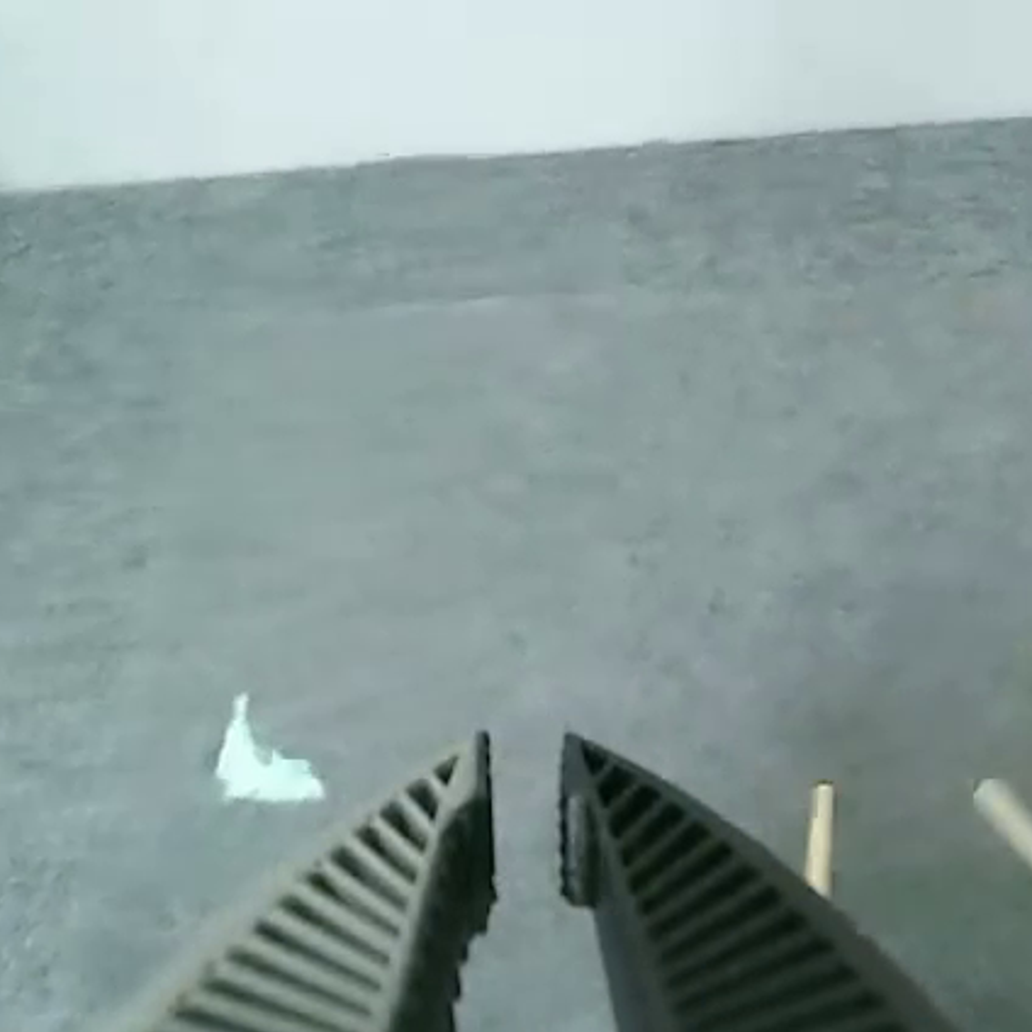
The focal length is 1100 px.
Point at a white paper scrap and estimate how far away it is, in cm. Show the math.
Location: (261, 770)
Endpoints: (227, 796), (277, 750)
Size in the image = sqrt((277 - 227)**2 + (796 - 750)**2) = 68 px
Physical size ~ 2.1 cm
Distance = focal length * physical size / size in the image = 1100 * 2.1 / 68 = 34.0 cm
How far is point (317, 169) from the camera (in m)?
0.485
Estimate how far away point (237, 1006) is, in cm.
8.7
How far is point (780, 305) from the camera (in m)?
0.428
